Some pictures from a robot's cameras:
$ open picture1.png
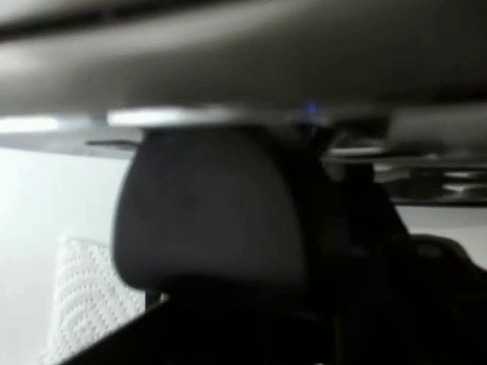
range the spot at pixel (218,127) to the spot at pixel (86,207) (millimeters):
210
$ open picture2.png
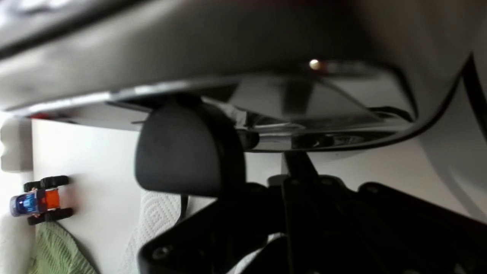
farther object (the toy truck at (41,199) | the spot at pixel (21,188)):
spot at pixel (21,188)
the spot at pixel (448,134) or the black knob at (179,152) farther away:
spot at pixel (448,134)
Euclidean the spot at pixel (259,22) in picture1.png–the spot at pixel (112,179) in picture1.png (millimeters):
242
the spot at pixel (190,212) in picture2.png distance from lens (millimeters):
255
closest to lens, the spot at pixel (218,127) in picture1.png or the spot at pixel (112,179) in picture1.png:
spot at pixel (218,127) in picture1.png
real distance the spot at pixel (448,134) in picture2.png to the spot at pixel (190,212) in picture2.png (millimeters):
204
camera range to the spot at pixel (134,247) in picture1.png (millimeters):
97
